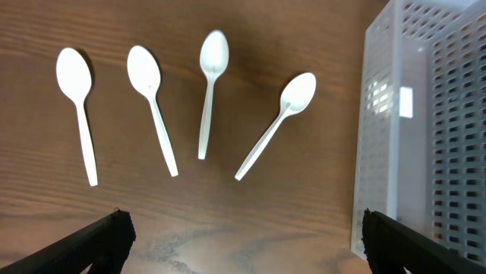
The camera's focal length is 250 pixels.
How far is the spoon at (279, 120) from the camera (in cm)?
33.3
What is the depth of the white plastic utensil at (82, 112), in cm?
31.1
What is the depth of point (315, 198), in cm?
31.5
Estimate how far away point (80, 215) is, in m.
0.281
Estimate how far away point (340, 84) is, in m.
0.351
